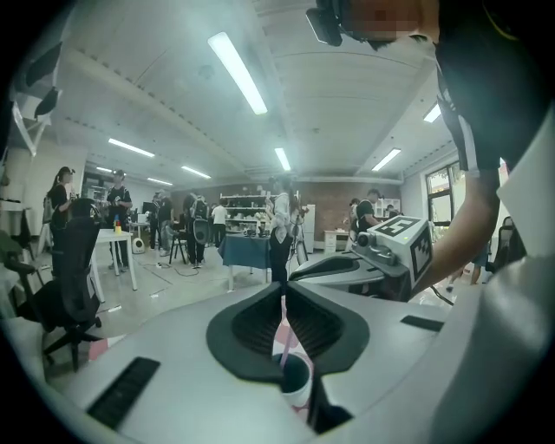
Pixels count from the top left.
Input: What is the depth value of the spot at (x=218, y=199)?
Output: It's about 463.5 centimeters away.
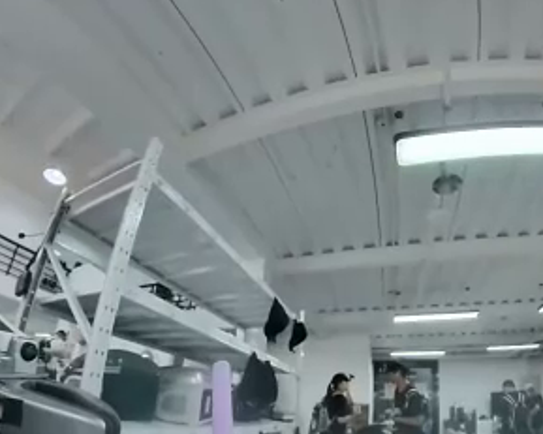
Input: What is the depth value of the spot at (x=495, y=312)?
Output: It's about 399.6 centimeters away.
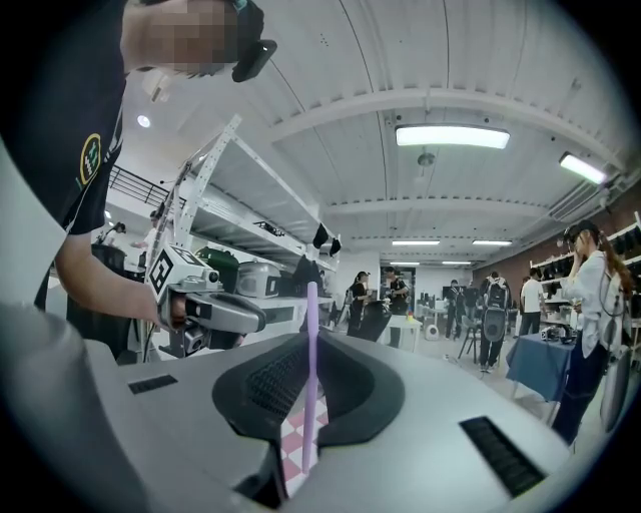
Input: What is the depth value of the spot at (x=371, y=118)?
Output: It's about 126.3 centimeters away.
